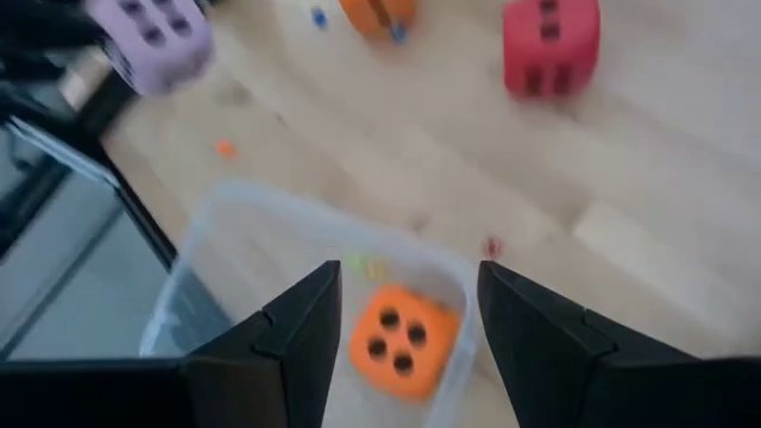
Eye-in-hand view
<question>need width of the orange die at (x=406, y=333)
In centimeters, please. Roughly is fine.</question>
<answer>Around 8 centimeters.</answer>
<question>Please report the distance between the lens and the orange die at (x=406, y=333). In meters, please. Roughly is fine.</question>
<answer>Around 0.31 meters.</answer>
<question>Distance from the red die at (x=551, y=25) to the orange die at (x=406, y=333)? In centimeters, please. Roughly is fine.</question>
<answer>Around 30 centimeters.</answer>
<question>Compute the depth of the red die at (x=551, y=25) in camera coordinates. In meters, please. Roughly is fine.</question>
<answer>Around 0.34 meters.</answer>
